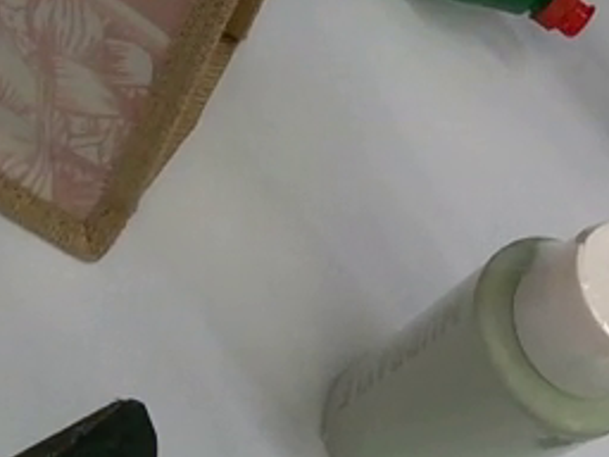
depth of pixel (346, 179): 439 millimeters.
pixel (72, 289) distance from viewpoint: 361 millimeters.
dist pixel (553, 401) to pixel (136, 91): 164 millimeters.
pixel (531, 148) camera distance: 500 millimeters.
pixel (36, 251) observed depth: 363 millimeters.
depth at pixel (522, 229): 469 millimeters.
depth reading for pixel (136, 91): 311 millimeters.
